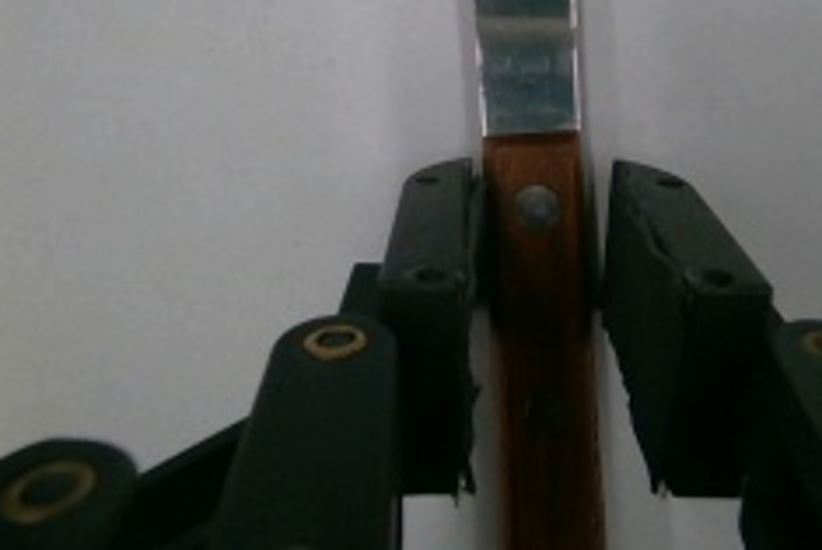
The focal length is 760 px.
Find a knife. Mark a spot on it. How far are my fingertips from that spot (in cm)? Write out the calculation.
Where the fingertips would meet: pixel (524, 209), depth ~ 11.2 cm
Knife: pixel (561, 331), depth ~ 8.7 cm
Forward = object depth - fingertip depth = 8.7 - 11.2 = -2.5 cm
Right of the fingertips ~ 0.2 cm
Down from the fingertips ~ 1.3 cm
Straight-line distance = sqrt(forward**2 + right**2 + down**2) = sqrt((-2.5)**2 + 0.2**2 + 1.3**2) = 2.8 cm
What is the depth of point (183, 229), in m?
0.107
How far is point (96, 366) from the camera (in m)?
0.108
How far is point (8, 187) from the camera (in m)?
0.105
